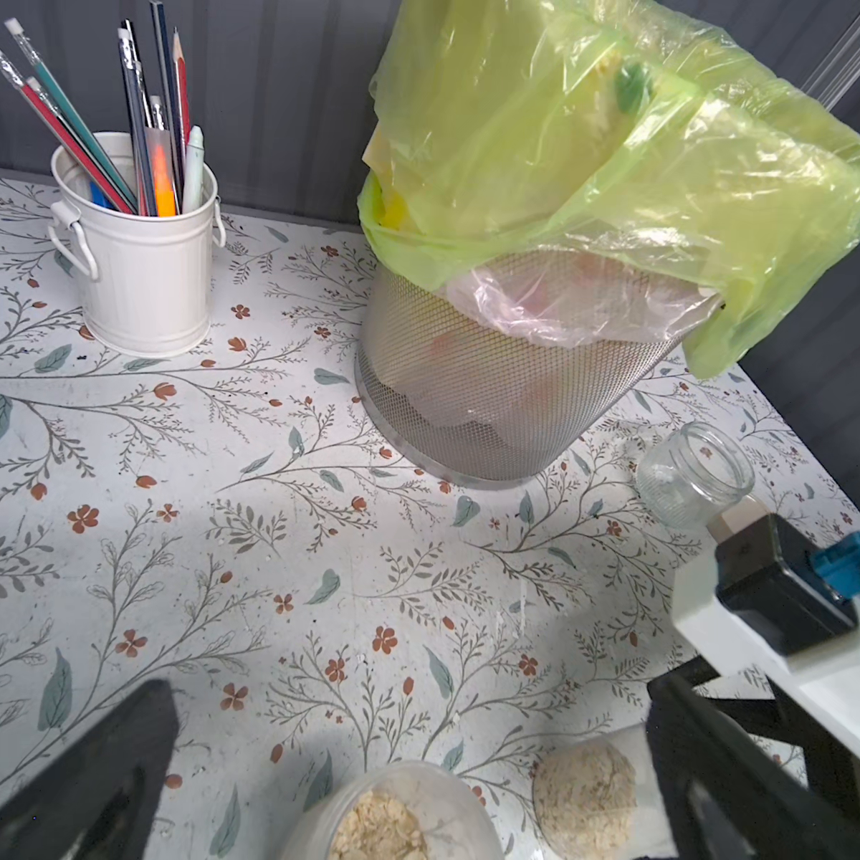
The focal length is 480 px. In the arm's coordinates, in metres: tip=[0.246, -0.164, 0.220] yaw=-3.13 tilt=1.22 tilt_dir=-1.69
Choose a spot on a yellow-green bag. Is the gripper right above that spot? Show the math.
Yellow-green bag: pixel (579, 123)
Going straight down, the gripper lands at: (273, 815)
Offset right in the image ≈ 0.052 m
Offset up in the image ≈ 0.186 m
Image right, in the arm's axes = (cos(yaw), sin(yaw)) = (cos(-3.13), sin(-3.13)) = (-1.000, -0.012)
Image up, in the arm's axes = (-sin(yaw), cos(yaw)) = (0.012, -1.000)
Move = offset right × image right + offset up × image up = 0.052 × (-1.000, -0.012) + 0.186 × (0.012, -1.000) = (-0.050, -0.187) m
New position = tip + move = (0.246, -0.164) + (-0.050, -0.187) = (0.196, -0.351) m
Length of the move = √((-0.050)² + (-0.187)²) = 0.194 m
Lined up (within 0.02 m)? 0.194 ≥ 0.02, so no
